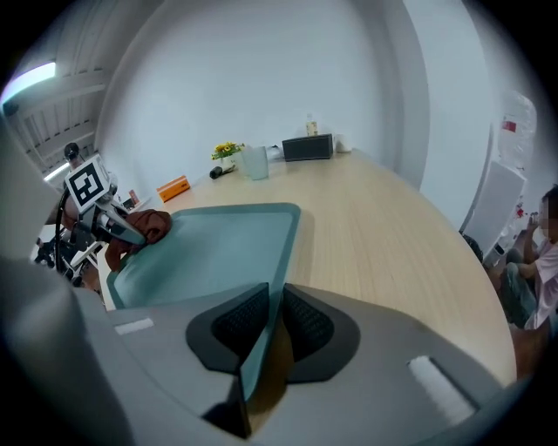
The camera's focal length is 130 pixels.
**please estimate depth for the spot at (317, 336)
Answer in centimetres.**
I'd estimate 6.0 cm.

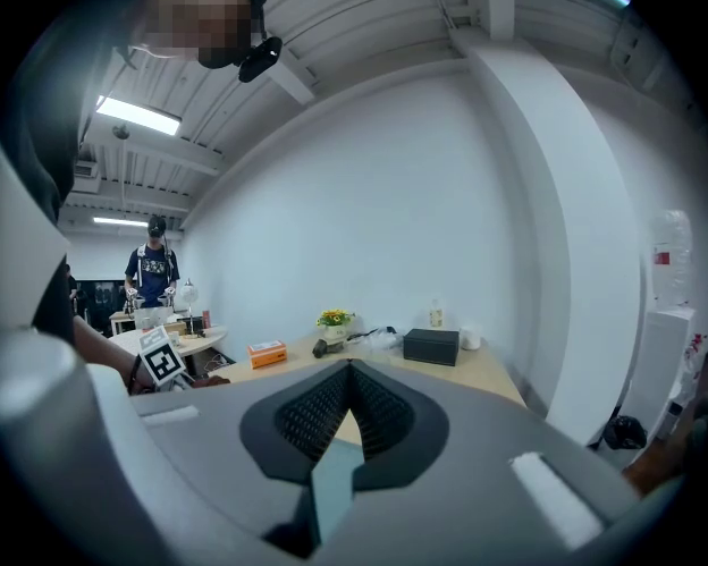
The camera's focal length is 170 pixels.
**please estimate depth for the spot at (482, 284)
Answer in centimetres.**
I'd estimate 74.9 cm.

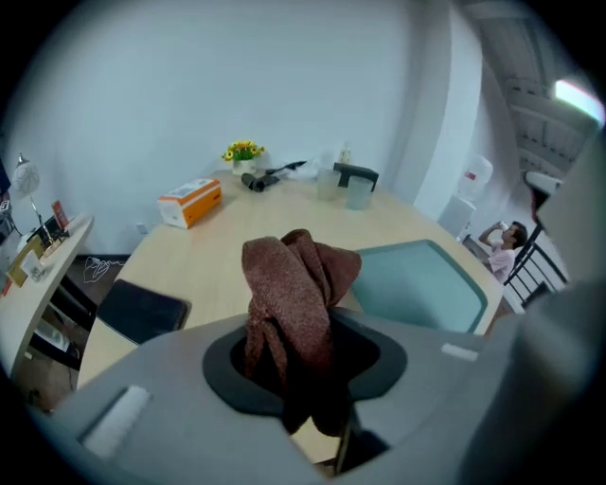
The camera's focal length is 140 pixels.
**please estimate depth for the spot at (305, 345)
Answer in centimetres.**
I'd estimate 7.7 cm.

